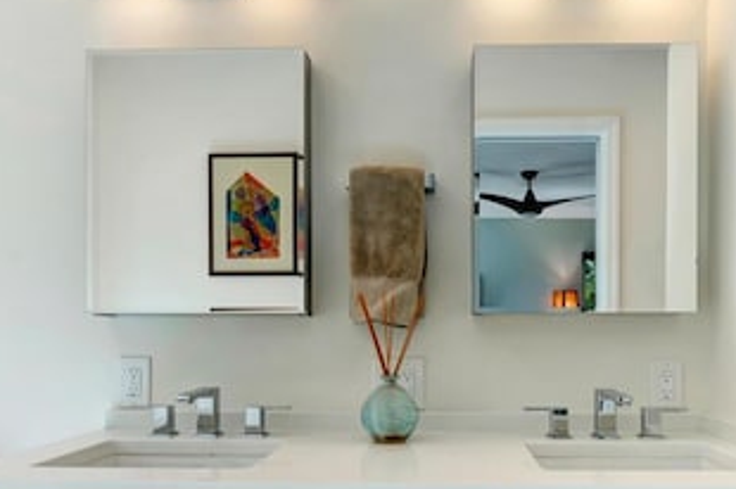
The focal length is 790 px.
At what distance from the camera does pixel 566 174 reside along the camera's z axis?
1863mm

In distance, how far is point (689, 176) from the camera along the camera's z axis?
182 centimetres

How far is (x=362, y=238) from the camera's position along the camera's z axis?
6.20 feet

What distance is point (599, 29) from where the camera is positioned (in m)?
1.96

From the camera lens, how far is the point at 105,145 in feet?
6.59

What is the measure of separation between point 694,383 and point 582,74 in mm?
787

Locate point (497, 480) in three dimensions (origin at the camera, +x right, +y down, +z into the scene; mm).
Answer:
(205, 374, 1208)

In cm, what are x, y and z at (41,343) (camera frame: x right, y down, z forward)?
(-80, 25, 204)

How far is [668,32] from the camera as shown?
194 centimetres

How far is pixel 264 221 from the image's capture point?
194cm

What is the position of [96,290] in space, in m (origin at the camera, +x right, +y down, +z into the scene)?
(-0.64, 0.12, 1.96)

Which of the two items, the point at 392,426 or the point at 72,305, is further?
the point at 72,305

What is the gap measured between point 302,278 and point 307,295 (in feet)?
0.14

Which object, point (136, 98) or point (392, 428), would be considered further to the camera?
point (136, 98)

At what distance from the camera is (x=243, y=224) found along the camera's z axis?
6.39ft

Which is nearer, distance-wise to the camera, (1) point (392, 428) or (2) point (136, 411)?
(1) point (392, 428)

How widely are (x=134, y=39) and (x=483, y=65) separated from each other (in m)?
0.87

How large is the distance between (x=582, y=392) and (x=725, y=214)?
0.53 meters

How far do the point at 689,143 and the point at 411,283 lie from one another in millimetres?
727

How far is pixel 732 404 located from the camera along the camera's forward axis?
1.68 metres

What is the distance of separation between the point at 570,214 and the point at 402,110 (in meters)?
0.49
